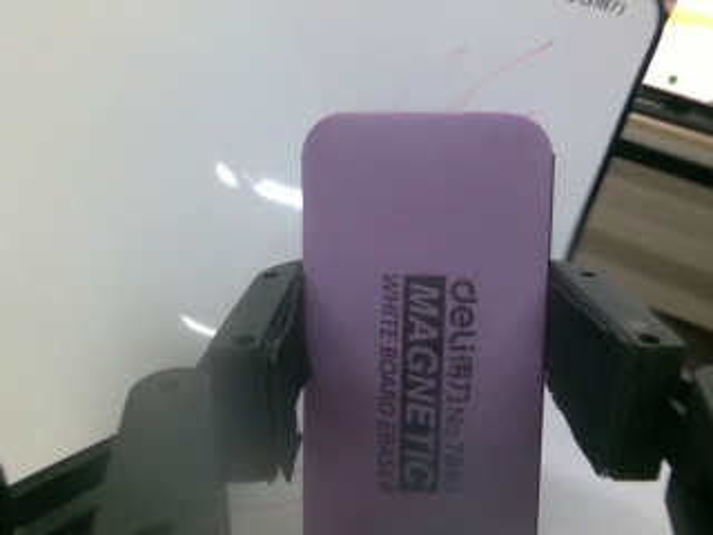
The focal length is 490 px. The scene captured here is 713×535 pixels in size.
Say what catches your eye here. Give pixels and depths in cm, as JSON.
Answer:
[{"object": "eraser", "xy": [428, 335], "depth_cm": 8.8}, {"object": "board", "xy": [137, 168], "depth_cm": 21.0}]

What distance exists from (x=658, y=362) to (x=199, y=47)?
221mm

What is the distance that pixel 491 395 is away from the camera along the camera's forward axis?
3.45 inches

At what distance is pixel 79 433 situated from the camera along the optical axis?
18.8cm

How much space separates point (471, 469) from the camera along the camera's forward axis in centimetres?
8.9

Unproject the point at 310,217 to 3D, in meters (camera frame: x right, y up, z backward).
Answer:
(-0.008, 0.009, -0.091)

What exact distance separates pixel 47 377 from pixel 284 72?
0.16 m

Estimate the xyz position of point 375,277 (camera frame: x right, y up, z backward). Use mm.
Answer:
(4, -2, -89)

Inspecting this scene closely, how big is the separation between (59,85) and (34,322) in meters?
0.11

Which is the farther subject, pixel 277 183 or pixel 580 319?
pixel 277 183

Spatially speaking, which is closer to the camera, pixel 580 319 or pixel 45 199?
pixel 580 319

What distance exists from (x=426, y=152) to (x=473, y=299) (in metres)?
0.03

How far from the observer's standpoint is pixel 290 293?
8.9 cm

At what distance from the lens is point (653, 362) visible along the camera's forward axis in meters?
0.07

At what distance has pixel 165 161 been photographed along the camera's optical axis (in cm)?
20.8

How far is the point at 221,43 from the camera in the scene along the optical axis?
218mm

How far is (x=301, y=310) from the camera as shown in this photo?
0.09 m

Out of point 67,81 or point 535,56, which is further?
point 67,81
